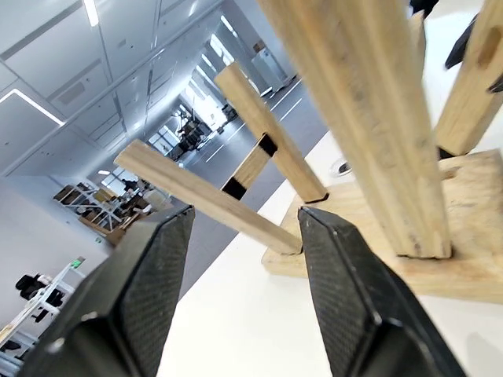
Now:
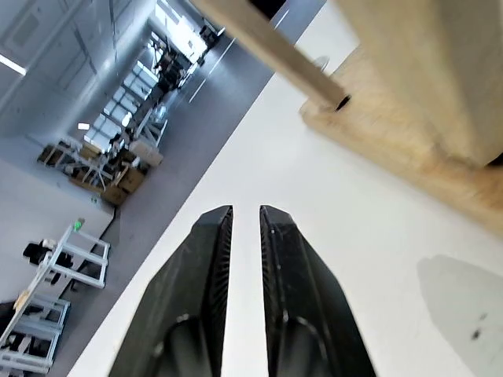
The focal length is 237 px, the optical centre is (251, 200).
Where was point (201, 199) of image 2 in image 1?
[232, 268]
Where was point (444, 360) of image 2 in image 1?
out of view
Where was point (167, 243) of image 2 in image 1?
[191, 312]
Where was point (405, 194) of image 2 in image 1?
[482, 312]
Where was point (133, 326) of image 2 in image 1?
on the gripper
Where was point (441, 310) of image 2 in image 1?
out of view
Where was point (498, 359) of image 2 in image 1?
out of view
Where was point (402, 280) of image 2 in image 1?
out of view
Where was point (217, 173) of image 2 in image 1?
[250, 243]
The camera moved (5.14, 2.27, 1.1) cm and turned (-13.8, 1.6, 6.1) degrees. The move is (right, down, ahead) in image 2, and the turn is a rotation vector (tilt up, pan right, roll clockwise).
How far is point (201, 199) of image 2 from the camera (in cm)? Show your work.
Match in image 1: (232, 268)
Lens distortion: small
Without the rotation = (232, 268) rotated by (13.8, -1.6, -6.1) degrees = (230, 211)
Shift in x = 230 - 201 = 29 px
Pixels from centre = 230 - 251 = -21 px
Depth = (focal length * move right - pixels from centre * move ahead) / shift = (237 * 5.14 - (-21) * 1.1) / 29 = (1218.18 - (-23.1)) / 29 = 1241.28 / 29 = 42.8 cm
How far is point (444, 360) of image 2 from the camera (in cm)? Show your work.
Match in image 1: out of view, so can't triangulate
Depth: about 11.2 cm
